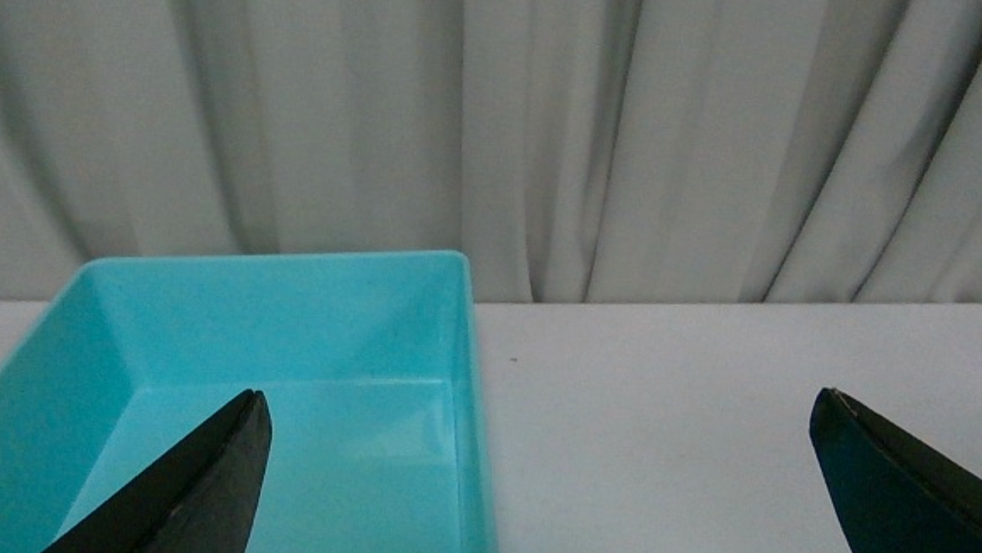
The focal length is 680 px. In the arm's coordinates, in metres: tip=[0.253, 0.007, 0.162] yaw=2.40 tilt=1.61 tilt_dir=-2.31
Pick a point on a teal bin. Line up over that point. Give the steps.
Teal bin: pixel (470, 344)
Spot straight below the gripper: below the picture
Offset right in the picture: about -0.005 m
Offset up in the picture: about 0.215 m
Picture right, in the arm's axes = (cos(yaw), sin(yaw)) = (cos(2.40), sin(2.40)) = (-0.737, 0.675)
Picture up, in the arm's axes = (-sin(yaw), cos(yaw)) = (-0.675, -0.737)
Move = offset right * picture right + offset up * picture up = -0.005 * (-0.737, 0.675) + 0.215 * (-0.675, -0.737) = (-0.141, -0.162) m
Goal = tip + move = (0.253, 0.007) + (-0.141, -0.162) = (0.112, -0.155) m
Distance to move = sqrt((-0.141)^2 + (-0.162)^2) = 0.215 m
Lined up already (within 0.02 m)? 0.215 >= 0.02, so no
